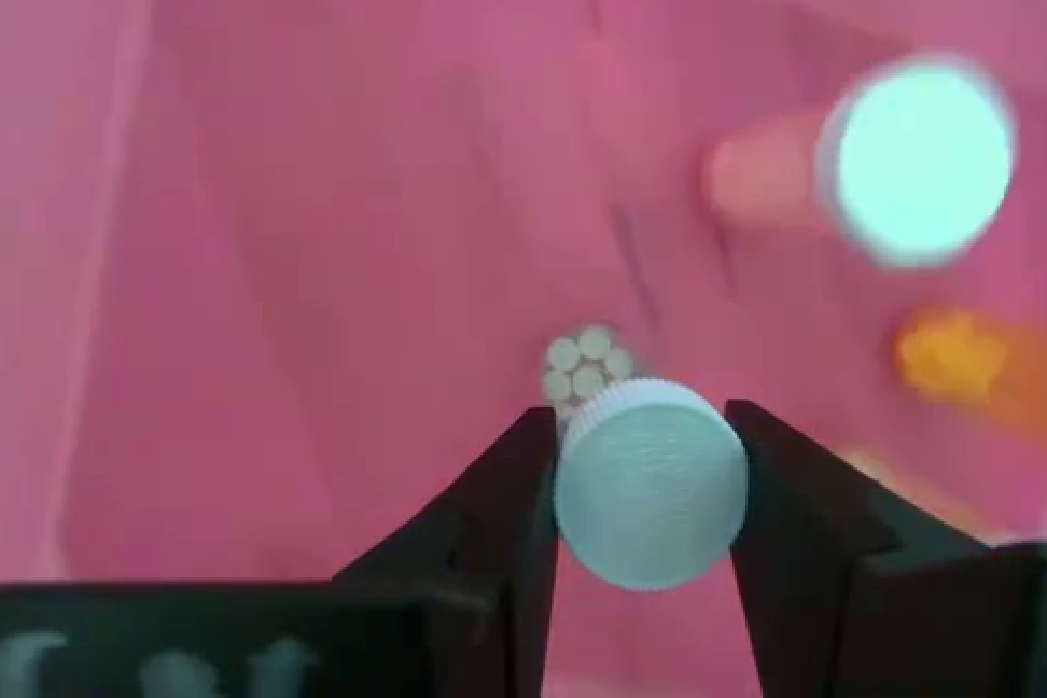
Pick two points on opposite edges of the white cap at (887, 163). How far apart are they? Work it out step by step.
Real span ≈ 2.8 cm
Edge pixels: (815, 163), (1013, 163)
Span in pixels = 1013 − 815 = 198 px
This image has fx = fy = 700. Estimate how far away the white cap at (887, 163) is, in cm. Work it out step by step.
Distance = focal length × real span ÷ span in pixels = 700 × 2.8 ÷ 198 = 9.9 cm
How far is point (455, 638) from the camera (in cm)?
5.0
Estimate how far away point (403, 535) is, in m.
0.068
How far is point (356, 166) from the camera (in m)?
0.147
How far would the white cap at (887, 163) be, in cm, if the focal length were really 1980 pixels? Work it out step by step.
Distance = focal length × real span ÷ span in pixels = 1980 × 2.8 ÷ 198 = 28.0 cm
